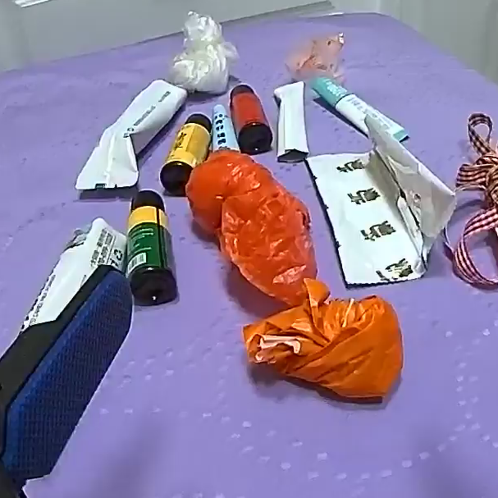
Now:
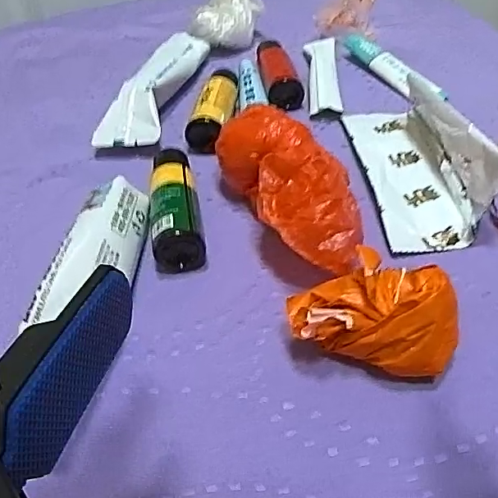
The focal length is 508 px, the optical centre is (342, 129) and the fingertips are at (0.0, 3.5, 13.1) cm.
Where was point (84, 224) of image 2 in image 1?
[67, 261]
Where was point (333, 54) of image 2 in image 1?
[301, 97]
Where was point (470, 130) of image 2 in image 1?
[420, 169]
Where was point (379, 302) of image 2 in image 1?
[327, 330]
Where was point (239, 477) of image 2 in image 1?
[201, 486]
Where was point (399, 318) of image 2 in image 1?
[341, 344]
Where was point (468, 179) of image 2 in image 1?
[419, 214]
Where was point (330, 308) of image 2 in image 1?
[281, 335]
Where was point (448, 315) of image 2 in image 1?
[388, 341]
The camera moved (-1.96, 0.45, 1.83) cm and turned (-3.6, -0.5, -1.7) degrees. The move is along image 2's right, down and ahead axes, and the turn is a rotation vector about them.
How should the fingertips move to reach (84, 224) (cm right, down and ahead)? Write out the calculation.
Match in image 1: (67, 261)
Lens distortion: too large to triangulate
Depth ~ 19.6 cm
Right of the camera ~ -11.1 cm
Down from the camera ~ 4.1 cm
Offset = (right, down, depth) - fingertips = (-11.1, 4.1, 19.6) - (0.0, 3.5, 13.1) = (-11.1, 0.6, 6.5) cm
Between the fingers? no
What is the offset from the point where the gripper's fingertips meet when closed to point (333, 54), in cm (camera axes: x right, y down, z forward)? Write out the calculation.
Match in image 1: (301, 97)
Lens distortion: small
Corrected for the turn = (301, 97) rotated by (3.6, 0.5, 1.7) degrees = (307, 64)
Parallax in x = 307 - 333 = -26 px
Pixels from centre = 307 - 342 = -35 px
Depth = (focal length * move right - pixels from centre * move ahead) / parallax = (508 * (-1.96) - (-35) * 1.83) / (-26) = (-995.68 - (-64.05)) / (-26) = -931.63 / (-26) = 35.8 cm
Right of the camera = (x - centre x) * depth / focal length = (333 - 342) * 35.8 / 508 = -0.6 cm
Down from the camera = (y - centre y) * depth / focal length = (54 - 129) * 35.8 / 508 = -5.3 cm
Offset = (right, down, depth) - fingertips = (-0.6, -5.3, 35.8) - (0.0, 3.5, 13.1) = (-0.6, -8.8, 22.7) cm
Between the fingers? no
